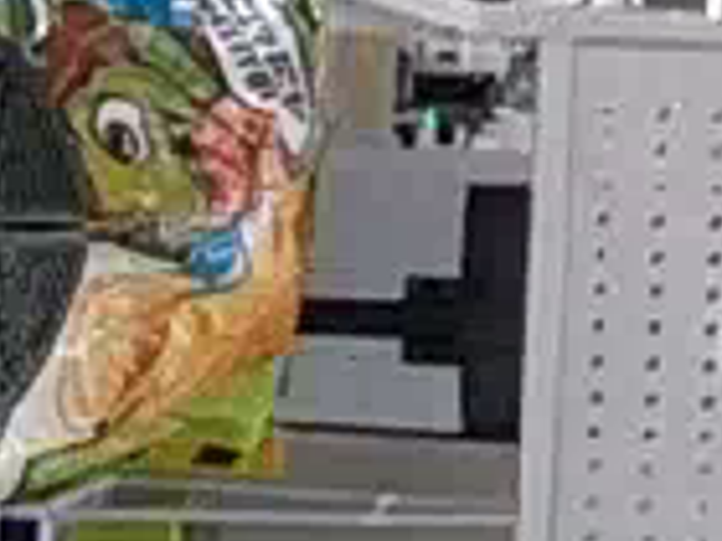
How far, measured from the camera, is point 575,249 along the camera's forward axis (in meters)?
0.497

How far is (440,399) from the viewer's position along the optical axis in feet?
7.367

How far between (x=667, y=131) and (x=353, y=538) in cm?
178.7

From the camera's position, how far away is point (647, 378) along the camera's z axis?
0.496 m

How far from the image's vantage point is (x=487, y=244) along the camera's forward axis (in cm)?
146.5

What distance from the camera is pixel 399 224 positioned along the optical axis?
7.574 feet

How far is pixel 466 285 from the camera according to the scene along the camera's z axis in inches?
56.22

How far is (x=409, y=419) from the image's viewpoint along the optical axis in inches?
88.47

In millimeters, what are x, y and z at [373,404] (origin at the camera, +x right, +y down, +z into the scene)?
(32, 267, 2258)

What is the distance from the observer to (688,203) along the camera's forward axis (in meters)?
0.489

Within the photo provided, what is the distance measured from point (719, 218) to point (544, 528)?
0.160m

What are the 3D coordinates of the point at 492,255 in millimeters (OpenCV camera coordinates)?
(175, -21, 1455)

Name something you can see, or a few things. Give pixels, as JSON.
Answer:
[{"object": "crumpled green snack bag", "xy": [177, 347]}]

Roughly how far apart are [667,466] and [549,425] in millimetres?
56

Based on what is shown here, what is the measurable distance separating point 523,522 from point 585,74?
204 millimetres
